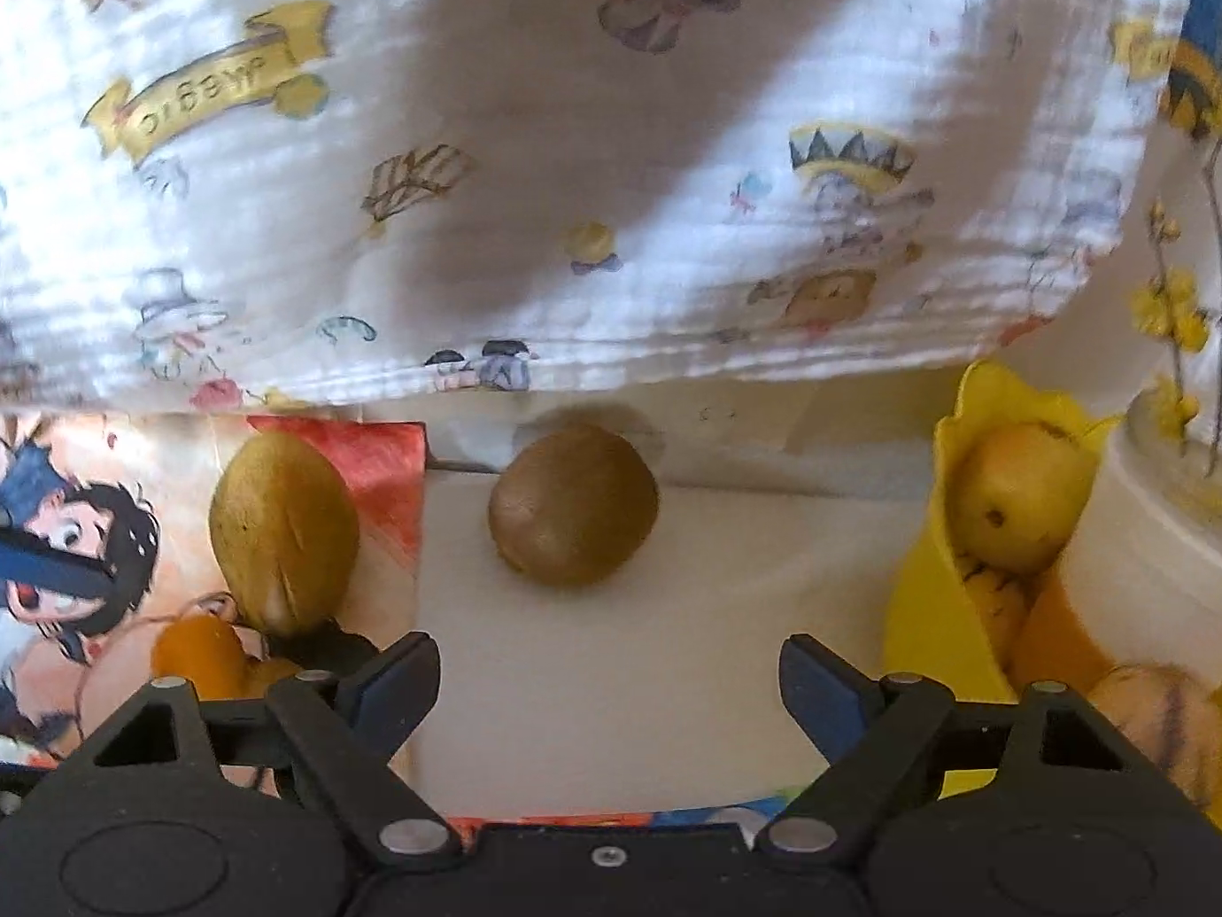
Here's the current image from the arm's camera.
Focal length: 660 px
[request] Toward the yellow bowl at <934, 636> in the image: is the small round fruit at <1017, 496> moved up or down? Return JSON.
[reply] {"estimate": "down"}
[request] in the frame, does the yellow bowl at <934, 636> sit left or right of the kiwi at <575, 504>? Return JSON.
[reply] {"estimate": "right"}
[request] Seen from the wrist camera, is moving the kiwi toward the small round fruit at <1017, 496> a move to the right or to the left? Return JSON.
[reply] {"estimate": "right"}
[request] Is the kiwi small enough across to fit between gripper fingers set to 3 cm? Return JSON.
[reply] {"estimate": false}
